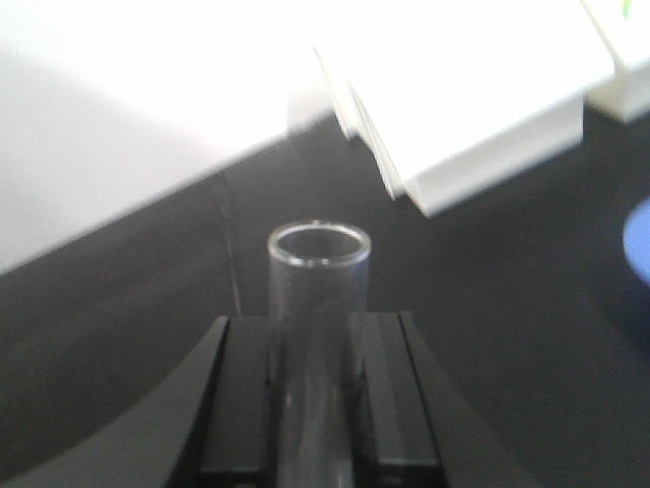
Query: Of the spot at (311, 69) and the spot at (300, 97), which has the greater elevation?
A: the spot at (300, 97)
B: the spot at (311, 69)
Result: B
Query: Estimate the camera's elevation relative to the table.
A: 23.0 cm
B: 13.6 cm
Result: A
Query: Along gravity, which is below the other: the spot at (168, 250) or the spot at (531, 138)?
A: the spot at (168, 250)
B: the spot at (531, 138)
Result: A
